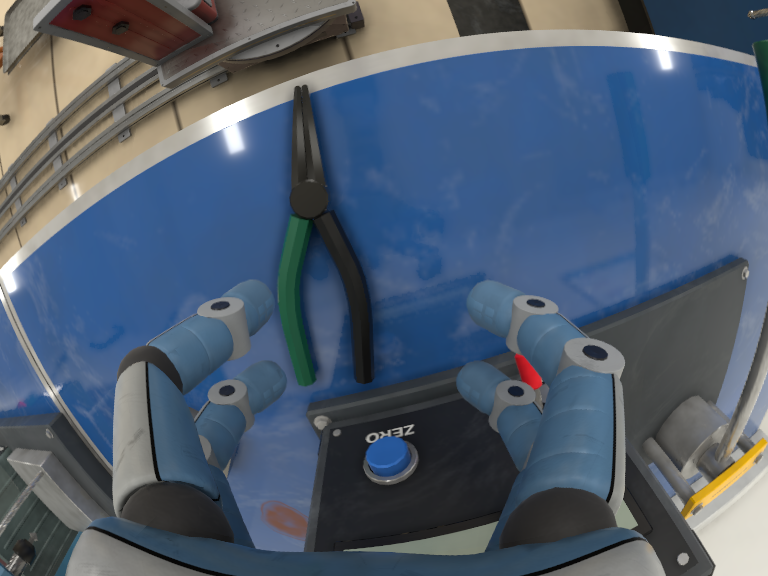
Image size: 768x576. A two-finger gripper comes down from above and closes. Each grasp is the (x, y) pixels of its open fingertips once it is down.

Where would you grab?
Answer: [[264, 289], [372, 251]]

